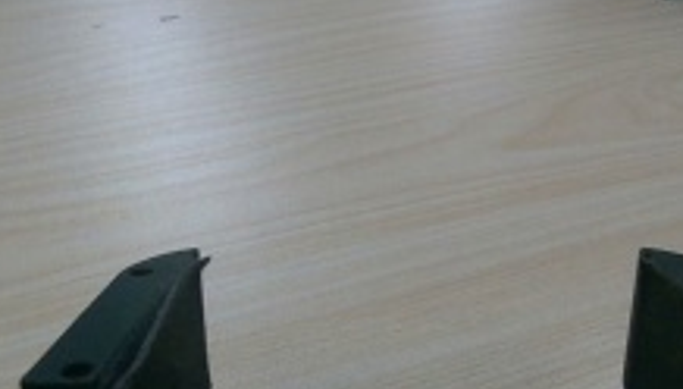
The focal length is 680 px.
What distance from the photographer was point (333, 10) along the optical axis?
14.08 inches

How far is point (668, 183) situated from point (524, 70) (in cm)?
9.1

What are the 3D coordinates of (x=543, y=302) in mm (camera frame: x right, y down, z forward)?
(60, 32, 199)

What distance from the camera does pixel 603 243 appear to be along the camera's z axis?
0.718ft

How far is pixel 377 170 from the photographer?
247mm

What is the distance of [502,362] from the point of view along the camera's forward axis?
0.182 meters

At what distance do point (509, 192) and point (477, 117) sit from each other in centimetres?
4.9

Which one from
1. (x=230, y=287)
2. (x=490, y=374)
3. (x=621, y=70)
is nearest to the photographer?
(x=490, y=374)

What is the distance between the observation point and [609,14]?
367 millimetres

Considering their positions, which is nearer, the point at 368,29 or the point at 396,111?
the point at 396,111

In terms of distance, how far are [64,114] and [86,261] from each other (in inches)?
3.41

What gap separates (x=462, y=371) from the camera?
180 millimetres

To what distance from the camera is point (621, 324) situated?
0.627 feet

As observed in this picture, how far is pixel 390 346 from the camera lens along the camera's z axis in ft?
0.611

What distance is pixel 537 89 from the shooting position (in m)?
0.294

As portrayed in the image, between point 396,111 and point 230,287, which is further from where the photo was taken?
point 396,111

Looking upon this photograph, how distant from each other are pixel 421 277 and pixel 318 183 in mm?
55

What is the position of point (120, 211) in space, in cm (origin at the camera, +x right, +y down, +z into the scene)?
(-7.4, 0.6, 23.2)

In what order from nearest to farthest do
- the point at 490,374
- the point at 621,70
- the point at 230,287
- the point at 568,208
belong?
the point at 490,374 → the point at 230,287 → the point at 568,208 → the point at 621,70

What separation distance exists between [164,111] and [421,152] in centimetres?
10.4

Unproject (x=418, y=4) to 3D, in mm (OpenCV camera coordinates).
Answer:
(41, -100, 367)

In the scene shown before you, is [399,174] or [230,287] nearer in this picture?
[230,287]

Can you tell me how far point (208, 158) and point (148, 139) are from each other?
2.7 cm
